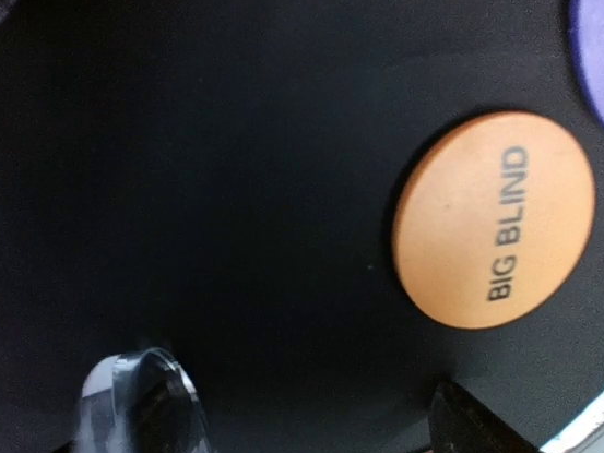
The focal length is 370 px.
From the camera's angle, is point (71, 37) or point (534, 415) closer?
point (71, 37)

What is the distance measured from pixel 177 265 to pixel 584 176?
90 millimetres

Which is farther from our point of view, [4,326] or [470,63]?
[4,326]

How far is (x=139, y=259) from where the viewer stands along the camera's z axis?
0.242ft

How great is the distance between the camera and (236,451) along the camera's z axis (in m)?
0.104

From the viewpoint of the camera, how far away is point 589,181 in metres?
0.064

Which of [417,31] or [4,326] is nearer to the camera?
[417,31]

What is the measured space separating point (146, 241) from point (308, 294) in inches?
1.39

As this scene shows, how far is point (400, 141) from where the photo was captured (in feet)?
0.211

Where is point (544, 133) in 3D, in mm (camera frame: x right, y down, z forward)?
(47, -18, 60)

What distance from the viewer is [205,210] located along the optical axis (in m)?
0.069

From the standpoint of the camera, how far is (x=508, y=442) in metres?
0.060

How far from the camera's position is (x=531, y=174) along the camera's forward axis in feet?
0.208

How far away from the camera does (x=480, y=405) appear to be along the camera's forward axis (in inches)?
3.01

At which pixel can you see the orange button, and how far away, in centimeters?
[494, 219], 6.7 centimeters

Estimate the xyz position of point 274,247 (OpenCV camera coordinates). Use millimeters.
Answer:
(-5, 4, 73)

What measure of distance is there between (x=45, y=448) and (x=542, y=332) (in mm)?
190

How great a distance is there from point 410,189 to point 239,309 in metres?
0.044
